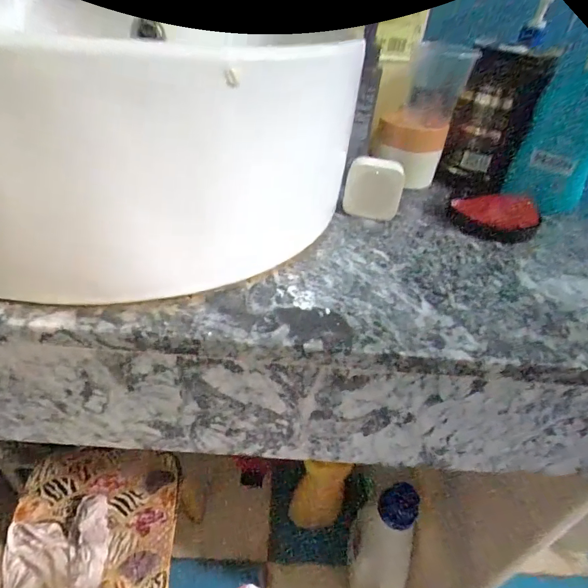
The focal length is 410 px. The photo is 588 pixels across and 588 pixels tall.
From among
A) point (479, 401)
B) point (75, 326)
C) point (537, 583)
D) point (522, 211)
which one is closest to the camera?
point (75, 326)

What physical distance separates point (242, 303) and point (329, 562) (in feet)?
2.287

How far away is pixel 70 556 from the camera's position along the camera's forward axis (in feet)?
1.666

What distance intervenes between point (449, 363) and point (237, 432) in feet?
0.532

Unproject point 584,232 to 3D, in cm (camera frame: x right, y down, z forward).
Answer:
(29.5, -6.3, 41.8)

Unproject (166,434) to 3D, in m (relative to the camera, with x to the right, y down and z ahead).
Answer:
(-0.097, 0.108, 0.315)

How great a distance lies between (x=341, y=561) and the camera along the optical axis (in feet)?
2.483

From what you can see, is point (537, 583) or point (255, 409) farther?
point (537, 583)

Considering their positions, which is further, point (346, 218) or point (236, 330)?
point (346, 218)

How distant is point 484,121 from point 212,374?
403 mm

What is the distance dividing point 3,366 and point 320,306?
0.694 ft

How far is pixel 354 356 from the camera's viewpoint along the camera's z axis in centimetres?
26.0

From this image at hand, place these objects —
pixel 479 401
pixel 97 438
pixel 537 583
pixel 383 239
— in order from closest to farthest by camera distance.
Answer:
pixel 479 401
pixel 97 438
pixel 383 239
pixel 537 583

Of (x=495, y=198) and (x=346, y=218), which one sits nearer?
(x=346, y=218)

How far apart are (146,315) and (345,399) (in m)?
0.144

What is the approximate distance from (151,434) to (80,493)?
38.0 centimetres

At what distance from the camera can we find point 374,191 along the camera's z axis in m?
0.385

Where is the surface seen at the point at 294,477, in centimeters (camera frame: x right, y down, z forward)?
(0.1, 36.6, 82.2)

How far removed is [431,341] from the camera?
0.270 meters

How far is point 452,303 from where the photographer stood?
307mm

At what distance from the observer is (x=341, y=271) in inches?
12.84

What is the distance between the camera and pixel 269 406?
29.2 cm

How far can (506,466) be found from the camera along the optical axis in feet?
1.097
